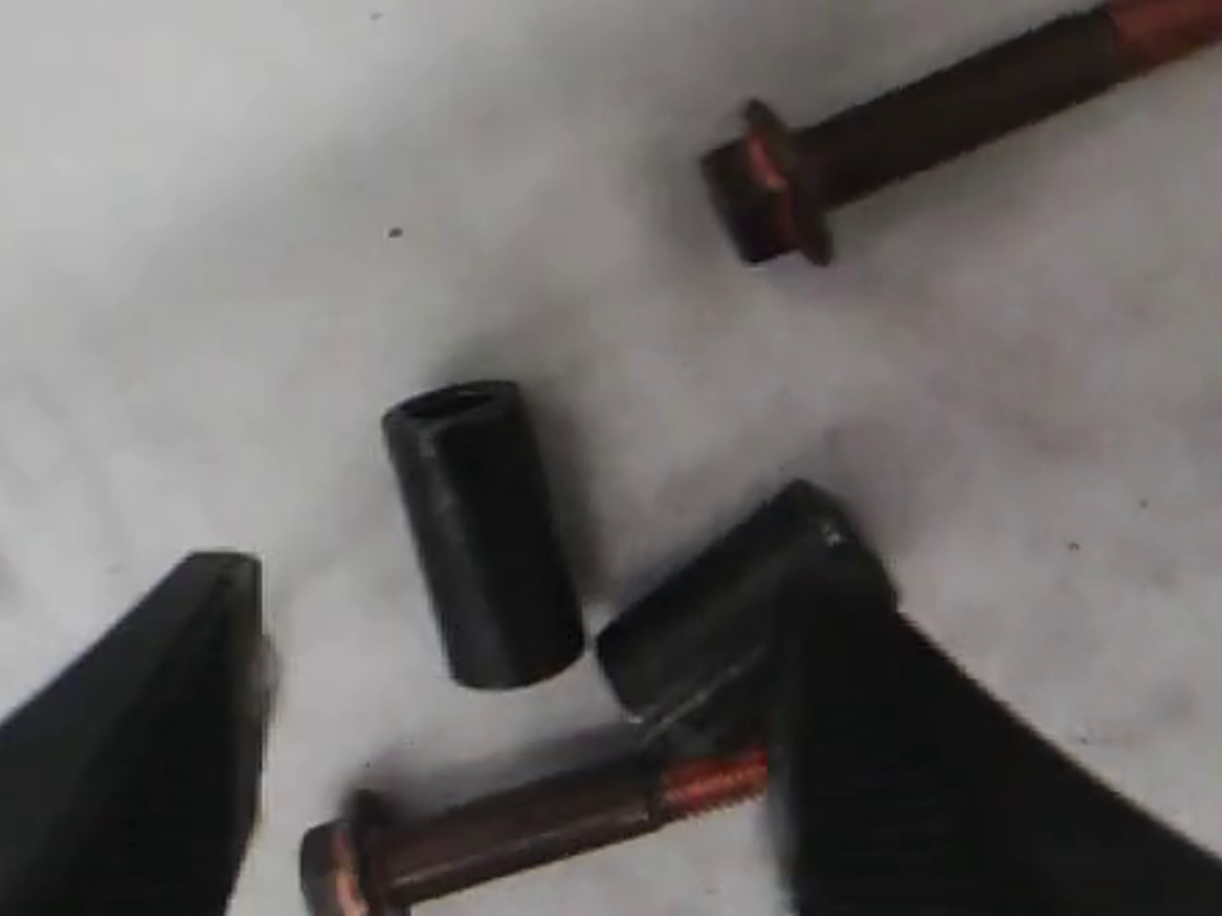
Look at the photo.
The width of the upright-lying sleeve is 18 millimeters.
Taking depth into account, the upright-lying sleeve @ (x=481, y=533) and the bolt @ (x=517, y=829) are 43 millimeters apart.
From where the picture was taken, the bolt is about 176 millimeters away.
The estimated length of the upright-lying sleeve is 37 millimeters.
